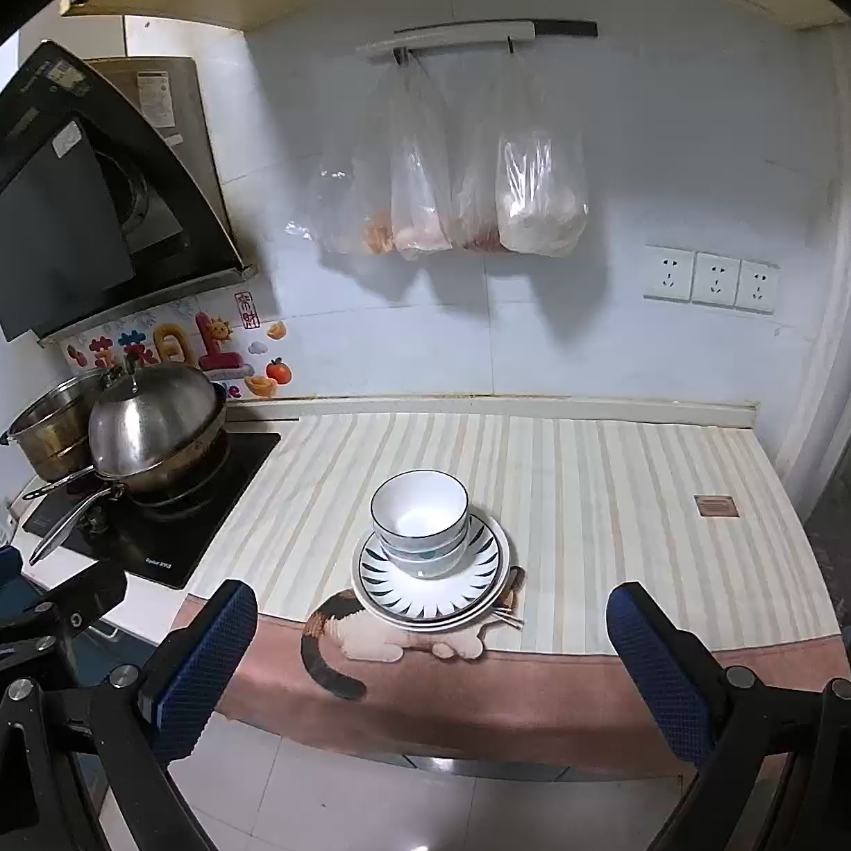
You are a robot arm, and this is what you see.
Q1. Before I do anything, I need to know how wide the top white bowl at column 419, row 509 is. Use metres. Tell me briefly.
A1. Somewhere near 0.112 m.

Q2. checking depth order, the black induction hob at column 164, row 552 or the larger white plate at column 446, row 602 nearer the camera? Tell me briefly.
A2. The larger white plate, I think.

